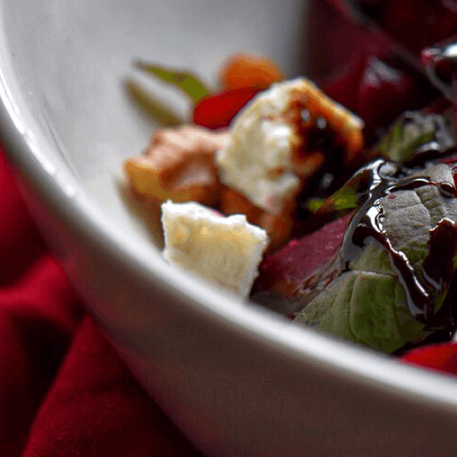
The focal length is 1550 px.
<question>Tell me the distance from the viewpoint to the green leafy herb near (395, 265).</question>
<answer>17.7 centimeters or so.</answer>
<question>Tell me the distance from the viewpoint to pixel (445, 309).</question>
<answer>17.9 centimeters or so.</answer>
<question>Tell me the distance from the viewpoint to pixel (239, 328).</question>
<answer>15.4 centimeters or so.</answer>
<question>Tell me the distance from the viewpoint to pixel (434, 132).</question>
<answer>20.7 centimeters or so.</answer>
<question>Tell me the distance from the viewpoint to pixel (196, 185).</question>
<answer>21.1 centimeters or so.</answer>
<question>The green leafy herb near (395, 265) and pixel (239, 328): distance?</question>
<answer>2.9 centimeters</answer>
